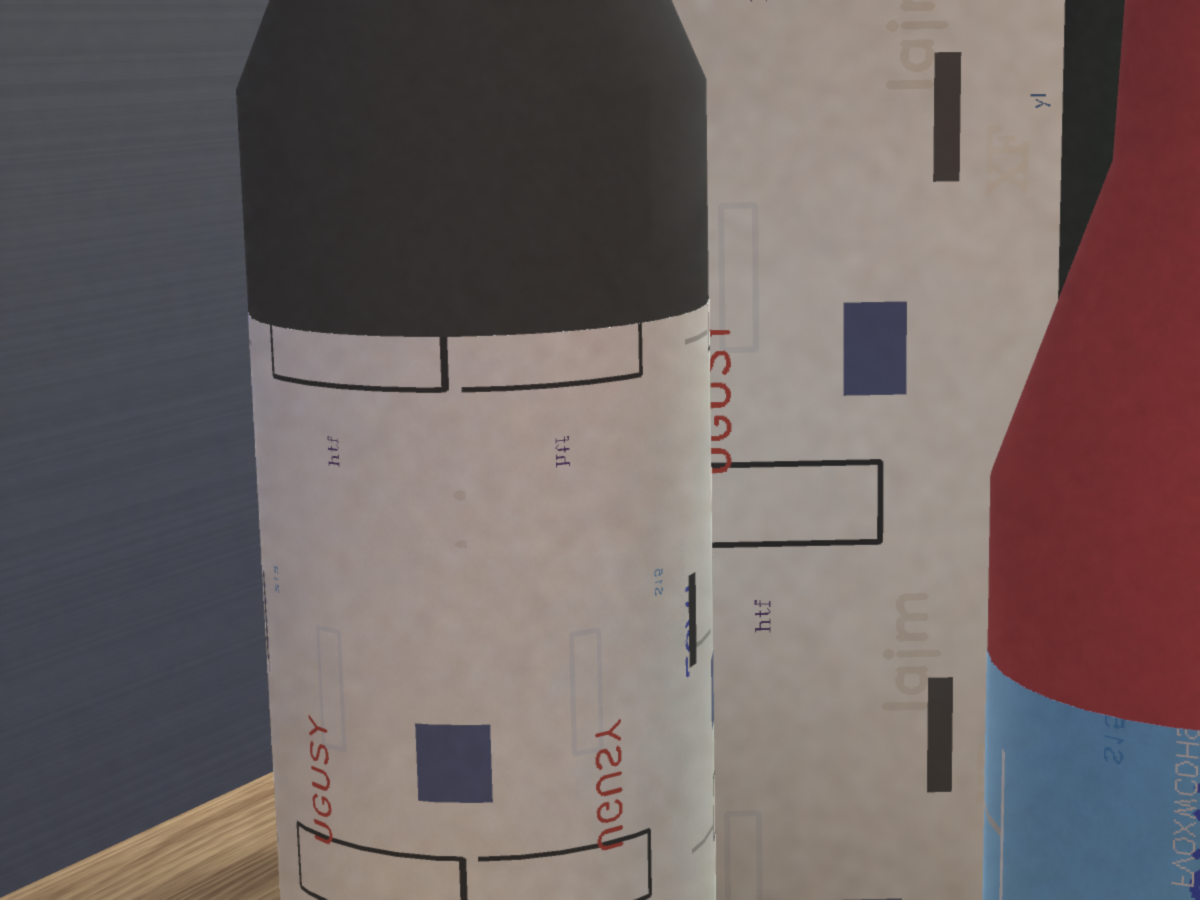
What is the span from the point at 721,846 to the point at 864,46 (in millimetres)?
173

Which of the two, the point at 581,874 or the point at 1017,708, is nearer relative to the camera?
the point at 1017,708

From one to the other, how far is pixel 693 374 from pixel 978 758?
0.509 ft

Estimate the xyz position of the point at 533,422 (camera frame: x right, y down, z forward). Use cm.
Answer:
(-1.0, -0.4, 31.0)

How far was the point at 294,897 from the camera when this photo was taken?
344mm

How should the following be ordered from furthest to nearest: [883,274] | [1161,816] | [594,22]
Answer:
[883,274]
[594,22]
[1161,816]

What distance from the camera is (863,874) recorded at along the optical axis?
451mm

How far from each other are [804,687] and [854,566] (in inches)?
1.13

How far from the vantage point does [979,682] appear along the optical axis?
1.453 ft

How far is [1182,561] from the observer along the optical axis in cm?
23.1

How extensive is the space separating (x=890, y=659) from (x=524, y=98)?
186 millimetres

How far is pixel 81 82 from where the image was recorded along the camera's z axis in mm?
768

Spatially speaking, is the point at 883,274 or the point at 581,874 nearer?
the point at 581,874

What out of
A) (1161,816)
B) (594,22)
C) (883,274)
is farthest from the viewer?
(883,274)

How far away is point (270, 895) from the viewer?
0.478 metres

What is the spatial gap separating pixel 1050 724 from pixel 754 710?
20.0 centimetres

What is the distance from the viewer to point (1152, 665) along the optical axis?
0.770 feet

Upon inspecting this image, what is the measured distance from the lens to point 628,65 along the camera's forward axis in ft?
1.015

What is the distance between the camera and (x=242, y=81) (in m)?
0.324

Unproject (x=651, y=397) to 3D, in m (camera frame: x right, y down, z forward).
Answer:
(0.008, -0.008, 0.320)

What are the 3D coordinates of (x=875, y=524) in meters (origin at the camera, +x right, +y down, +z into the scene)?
(0.058, 0.016, 0.436)

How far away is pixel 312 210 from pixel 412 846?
0.100 meters

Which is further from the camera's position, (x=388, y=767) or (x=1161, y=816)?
(x=388, y=767)
